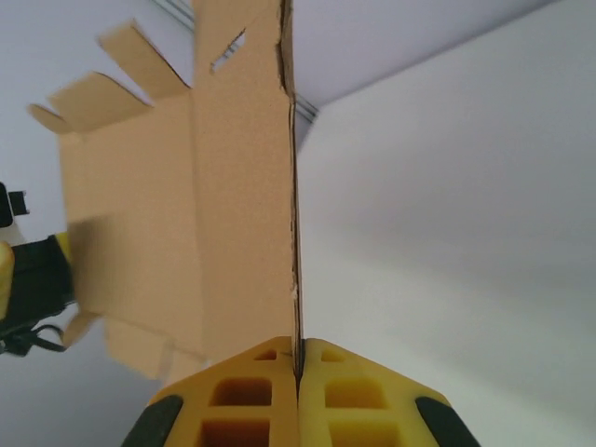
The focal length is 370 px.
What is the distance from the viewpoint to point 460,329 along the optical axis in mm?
340

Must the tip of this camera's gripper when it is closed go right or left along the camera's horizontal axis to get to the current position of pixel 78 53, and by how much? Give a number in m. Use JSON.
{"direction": "left", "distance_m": 0.443}

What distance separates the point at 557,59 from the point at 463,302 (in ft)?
0.945

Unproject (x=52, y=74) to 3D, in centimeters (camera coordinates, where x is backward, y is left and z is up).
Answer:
(-70.2, 48.3, 29.1)

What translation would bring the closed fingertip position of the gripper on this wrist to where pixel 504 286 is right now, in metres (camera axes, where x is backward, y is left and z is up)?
(-0.232, -0.183, -0.022)

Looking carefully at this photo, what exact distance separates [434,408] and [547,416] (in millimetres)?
273

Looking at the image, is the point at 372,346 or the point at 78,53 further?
the point at 78,53

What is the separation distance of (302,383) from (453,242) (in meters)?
0.363

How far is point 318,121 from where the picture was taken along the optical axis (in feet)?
2.869

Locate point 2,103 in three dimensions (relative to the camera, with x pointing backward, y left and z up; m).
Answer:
(-0.673, 0.556, 0.222)

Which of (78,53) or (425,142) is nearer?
(425,142)

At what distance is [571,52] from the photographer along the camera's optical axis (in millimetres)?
384

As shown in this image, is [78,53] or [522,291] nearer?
[522,291]

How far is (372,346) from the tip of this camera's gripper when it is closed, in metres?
0.349

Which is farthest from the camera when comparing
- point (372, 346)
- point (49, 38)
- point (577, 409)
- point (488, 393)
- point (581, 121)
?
point (49, 38)

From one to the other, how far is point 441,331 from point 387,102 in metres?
0.433

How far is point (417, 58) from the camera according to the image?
629 millimetres

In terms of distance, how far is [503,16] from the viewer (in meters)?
0.497

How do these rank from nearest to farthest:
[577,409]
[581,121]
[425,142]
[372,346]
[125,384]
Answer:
[577,409], [581,121], [372,346], [425,142], [125,384]

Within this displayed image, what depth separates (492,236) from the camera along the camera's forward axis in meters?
0.359

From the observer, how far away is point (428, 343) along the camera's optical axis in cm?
36.0

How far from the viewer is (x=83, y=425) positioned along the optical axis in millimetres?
780

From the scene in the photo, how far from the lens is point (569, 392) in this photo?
0.833ft

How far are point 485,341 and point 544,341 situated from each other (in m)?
0.047

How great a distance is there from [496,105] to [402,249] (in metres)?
0.206

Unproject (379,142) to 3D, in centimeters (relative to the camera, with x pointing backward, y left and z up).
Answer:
(-60.6, -13.2, 13.3)

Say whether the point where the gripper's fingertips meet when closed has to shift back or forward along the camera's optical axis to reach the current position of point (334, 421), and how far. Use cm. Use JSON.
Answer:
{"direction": "back", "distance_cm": 3.5}
